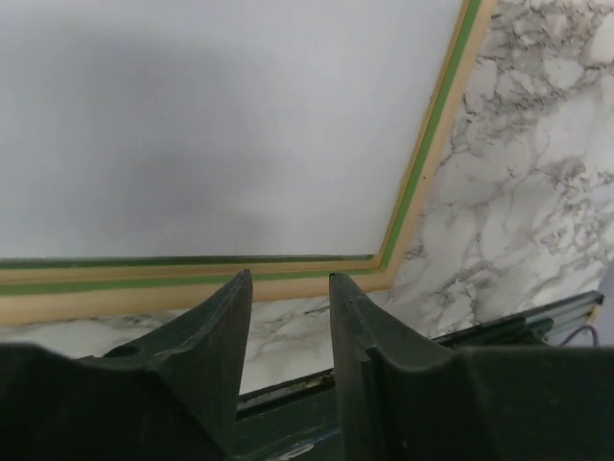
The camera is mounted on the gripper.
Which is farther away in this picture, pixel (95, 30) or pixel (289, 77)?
pixel (289, 77)
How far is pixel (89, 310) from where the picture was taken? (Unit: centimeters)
17.9
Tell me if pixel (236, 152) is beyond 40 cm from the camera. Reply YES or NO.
NO.
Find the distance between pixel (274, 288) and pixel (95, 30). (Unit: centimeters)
15.7
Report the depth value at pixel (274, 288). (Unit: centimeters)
23.4
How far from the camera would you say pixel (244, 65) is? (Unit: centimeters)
18.8
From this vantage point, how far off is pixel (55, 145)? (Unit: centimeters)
15.8
